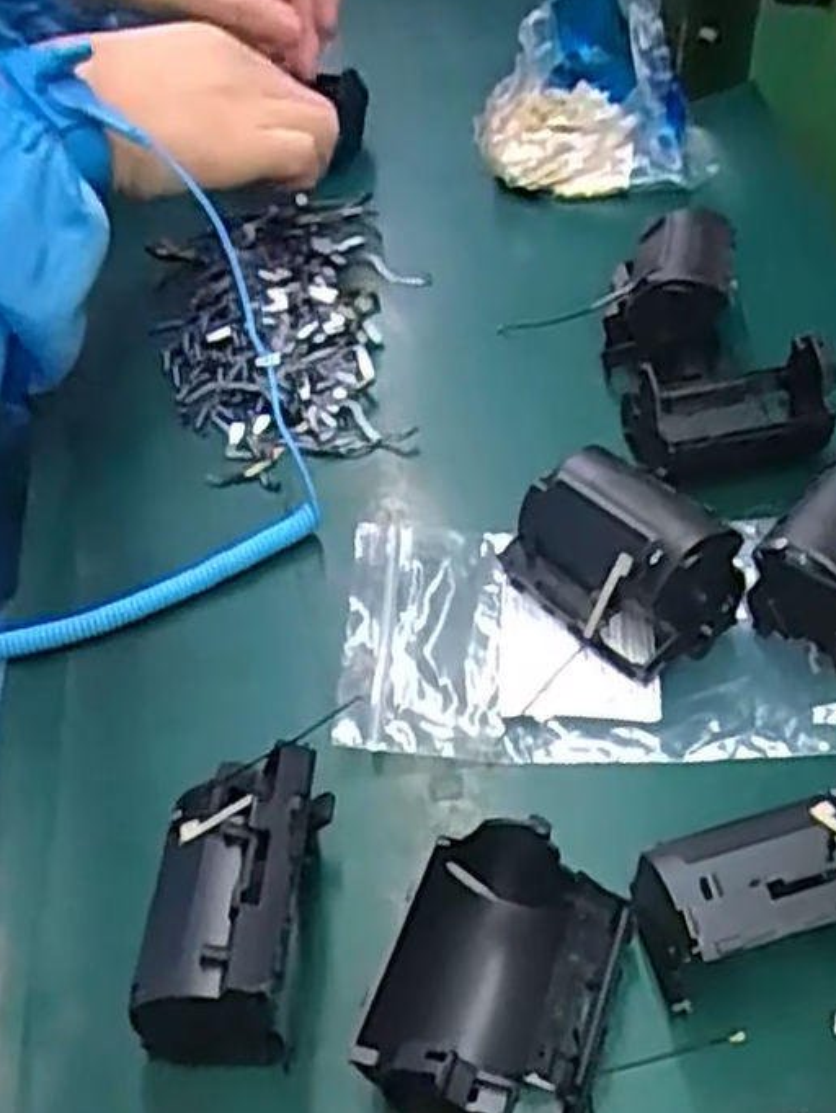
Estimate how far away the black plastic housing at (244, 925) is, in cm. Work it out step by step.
Opposite edges: (281, 742), (218, 1067)
Physical size ≈ 8.3 cm
Apparent size = √((281 - 218)² + (1067 - 742)²) = 331 px
Focal length ≈ 1130 px
Depth = focal length × physical size / apparent size = 1130 × 8.3 / 331 = 28.3 cm
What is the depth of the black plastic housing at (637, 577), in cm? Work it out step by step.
Opposite edges: (526, 493), (725, 632)
Physical size ≈ 7.8 cm
Apparent size = √((725 - 526)² + (632 - 493)²) = 243 px
Depth = focal length × physical size / apparent size = 1130 × 7.8 / 243 = 36.3 cm
